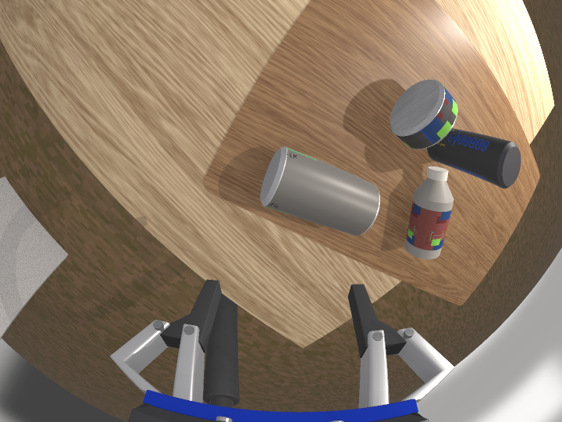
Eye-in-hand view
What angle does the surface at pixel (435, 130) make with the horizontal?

29°.

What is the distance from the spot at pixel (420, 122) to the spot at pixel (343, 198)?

11.5 centimetres.

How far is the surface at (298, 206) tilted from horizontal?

27°.

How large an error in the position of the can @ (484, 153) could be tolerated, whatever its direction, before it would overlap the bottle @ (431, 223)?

0.5 centimetres.

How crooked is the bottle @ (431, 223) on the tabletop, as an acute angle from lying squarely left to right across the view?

88°.

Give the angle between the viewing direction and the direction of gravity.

24°.

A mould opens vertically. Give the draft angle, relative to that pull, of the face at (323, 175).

46°.

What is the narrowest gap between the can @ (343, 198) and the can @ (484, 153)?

11.0 centimetres.

